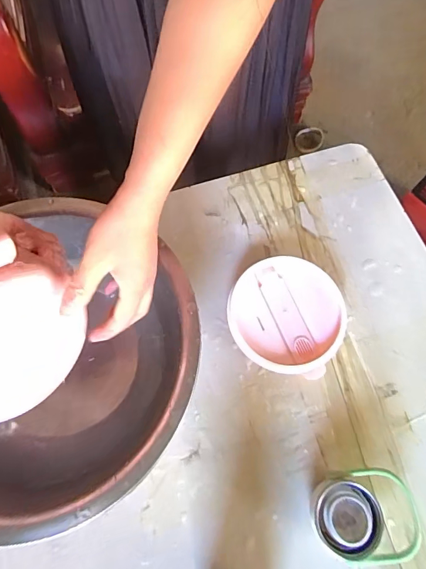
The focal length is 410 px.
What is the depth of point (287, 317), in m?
0.50
